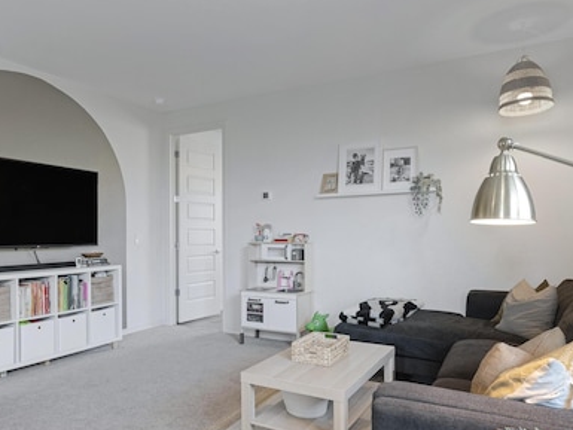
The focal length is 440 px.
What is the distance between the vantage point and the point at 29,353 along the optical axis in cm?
337

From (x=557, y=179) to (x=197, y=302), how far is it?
403cm

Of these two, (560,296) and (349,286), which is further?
(349,286)

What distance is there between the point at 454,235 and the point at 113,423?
9.97 feet

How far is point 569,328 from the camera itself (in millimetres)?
2101

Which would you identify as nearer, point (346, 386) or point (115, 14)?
point (346, 386)

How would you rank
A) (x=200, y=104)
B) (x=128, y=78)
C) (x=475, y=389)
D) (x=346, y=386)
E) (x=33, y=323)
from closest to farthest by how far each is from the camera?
(x=475, y=389) < (x=346, y=386) < (x=33, y=323) < (x=128, y=78) < (x=200, y=104)

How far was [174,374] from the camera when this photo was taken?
3370mm

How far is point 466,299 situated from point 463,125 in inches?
58.1

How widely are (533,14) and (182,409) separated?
3553mm

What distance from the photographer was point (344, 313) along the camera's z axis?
385 cm

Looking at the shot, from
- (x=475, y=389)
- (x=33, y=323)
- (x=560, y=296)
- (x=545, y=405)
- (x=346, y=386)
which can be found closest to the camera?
(x=545, y=405)

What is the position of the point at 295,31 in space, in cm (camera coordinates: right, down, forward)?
(5, -135, 337)

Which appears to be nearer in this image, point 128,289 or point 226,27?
point 226,27

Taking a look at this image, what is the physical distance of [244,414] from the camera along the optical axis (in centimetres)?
211

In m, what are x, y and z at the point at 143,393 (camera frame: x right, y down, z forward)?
(-1.00, 1.24, 2.95)

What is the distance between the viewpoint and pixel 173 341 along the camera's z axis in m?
4.43

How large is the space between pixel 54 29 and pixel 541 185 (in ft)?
12.7

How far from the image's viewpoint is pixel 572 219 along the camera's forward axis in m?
3.60

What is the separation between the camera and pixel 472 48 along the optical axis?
379 centimetres

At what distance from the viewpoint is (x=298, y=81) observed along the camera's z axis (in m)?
4.47

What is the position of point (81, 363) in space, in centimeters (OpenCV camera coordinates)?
(-177, 128, 362)

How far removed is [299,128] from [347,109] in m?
0.52
